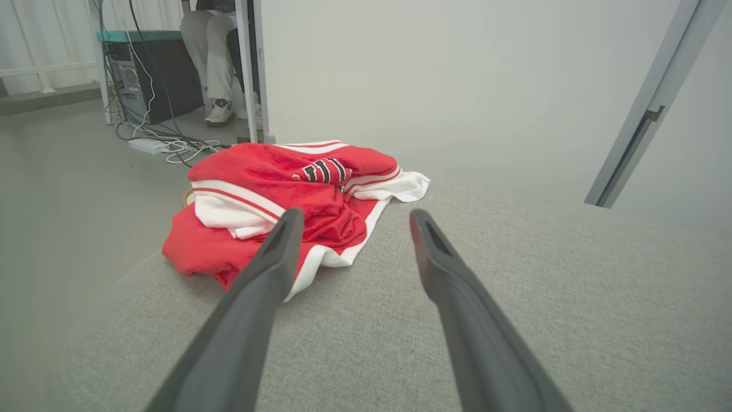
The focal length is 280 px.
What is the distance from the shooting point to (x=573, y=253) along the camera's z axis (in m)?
0.306

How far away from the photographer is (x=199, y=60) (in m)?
1.775

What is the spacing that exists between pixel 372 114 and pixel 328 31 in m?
0.246

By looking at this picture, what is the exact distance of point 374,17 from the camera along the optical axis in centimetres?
69.1

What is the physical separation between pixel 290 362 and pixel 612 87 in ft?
2.564

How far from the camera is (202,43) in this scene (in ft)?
5.627

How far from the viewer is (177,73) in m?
1.740

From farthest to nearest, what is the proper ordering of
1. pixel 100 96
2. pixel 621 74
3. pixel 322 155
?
pixel 100 96 > pixel 621 74 > pixel 322 155

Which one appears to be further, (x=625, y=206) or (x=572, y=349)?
(x=625, y=206)

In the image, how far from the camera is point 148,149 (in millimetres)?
1366

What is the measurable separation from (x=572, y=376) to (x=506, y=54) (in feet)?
2.135

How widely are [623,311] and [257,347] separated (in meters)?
0.318

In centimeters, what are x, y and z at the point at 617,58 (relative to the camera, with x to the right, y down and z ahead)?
(52.4, -29.5, 55.2)

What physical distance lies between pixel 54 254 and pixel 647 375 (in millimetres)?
1280

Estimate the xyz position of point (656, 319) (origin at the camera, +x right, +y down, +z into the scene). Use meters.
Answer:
(0.258, 0.104, 0.235)

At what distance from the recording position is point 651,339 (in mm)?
219

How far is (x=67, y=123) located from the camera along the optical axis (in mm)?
1717

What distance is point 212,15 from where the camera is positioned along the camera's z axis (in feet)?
5.433

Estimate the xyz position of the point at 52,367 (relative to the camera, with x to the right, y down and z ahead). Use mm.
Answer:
(-227, 121, 191)

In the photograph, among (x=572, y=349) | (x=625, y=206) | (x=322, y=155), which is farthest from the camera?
(x=625, y=206)

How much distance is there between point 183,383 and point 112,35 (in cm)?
202.3

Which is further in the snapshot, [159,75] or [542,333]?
[159,75]
